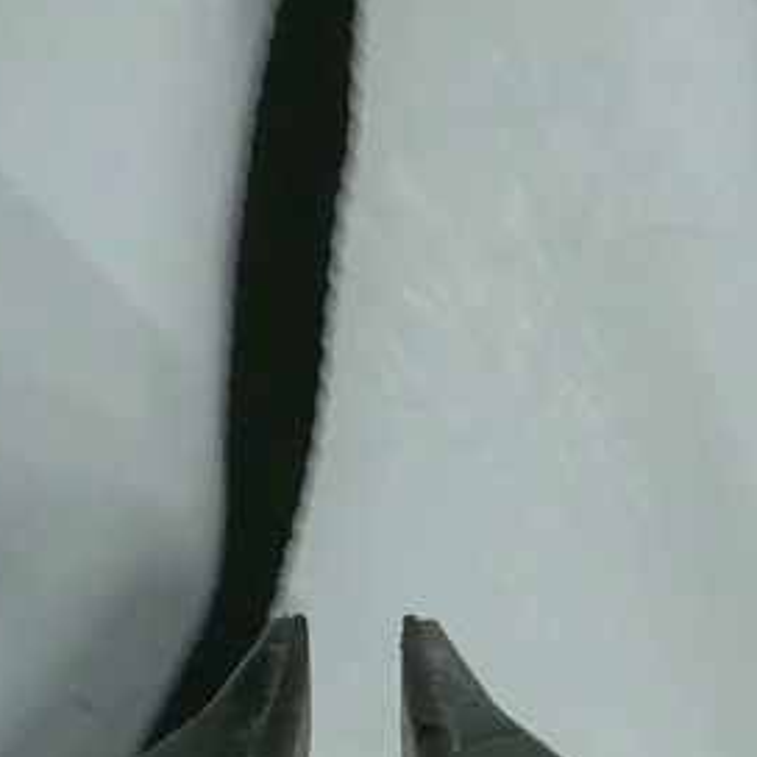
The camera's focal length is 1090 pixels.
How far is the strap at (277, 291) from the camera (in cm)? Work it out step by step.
Real size ≈ 1.4 cm
Edge pixels: (235, 284), (326, 300)
Size in the image = √((326 − 235)² + (300 − 284)²) = 92 px
Depth = focal length × real size ÷ size in the image = 1090 × 1.4 ÷ 92 = 16.6 cm
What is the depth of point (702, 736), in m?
0.216
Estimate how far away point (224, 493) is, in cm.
16.8
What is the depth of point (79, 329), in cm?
15.4
